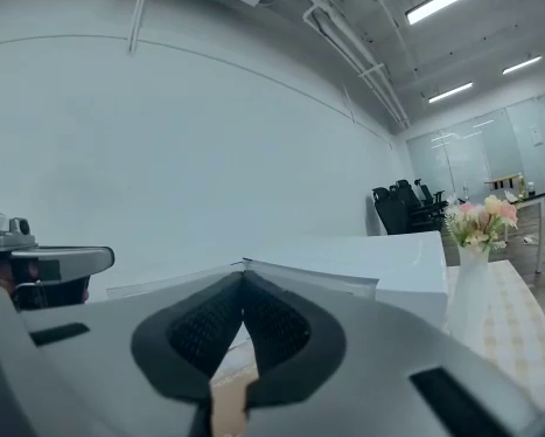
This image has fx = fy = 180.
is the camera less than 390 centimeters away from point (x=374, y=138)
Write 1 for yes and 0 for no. 1
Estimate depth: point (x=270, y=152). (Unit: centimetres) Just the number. 104.0
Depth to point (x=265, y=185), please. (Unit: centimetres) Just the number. 100.2
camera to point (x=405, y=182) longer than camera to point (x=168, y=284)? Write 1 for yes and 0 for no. 1
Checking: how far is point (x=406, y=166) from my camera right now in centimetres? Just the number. 437.3
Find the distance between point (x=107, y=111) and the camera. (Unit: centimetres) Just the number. 44.3
